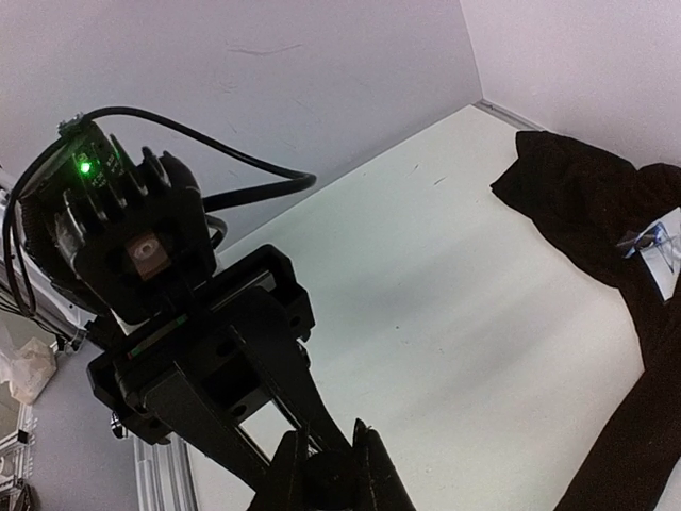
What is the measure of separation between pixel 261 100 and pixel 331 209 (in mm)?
222

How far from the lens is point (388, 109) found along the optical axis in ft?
2.137

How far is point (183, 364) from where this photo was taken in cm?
12.4

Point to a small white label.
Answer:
(658, 243)

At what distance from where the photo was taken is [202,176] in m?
0.606

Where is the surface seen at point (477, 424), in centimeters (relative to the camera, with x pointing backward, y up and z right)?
(-31.9, -16.6, 14.3)

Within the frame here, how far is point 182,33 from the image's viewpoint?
0.453m

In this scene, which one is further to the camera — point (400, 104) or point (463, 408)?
point (400, 104)

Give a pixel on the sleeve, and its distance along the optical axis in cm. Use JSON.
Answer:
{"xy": [596, 202], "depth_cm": 35.6}

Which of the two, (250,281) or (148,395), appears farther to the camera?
(250,281)

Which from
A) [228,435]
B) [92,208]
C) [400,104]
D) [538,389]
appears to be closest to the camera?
[92,208]

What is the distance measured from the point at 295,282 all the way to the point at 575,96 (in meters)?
0.549

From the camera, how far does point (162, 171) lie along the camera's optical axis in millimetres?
73

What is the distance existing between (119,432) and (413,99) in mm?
794

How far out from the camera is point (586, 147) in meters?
0.467

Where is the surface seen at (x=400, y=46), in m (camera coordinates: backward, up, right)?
(-0.580, 0.380, 0.123)

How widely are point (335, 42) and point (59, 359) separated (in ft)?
3.044

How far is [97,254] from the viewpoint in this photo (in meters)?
0.070

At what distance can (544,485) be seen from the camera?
0.250 meters
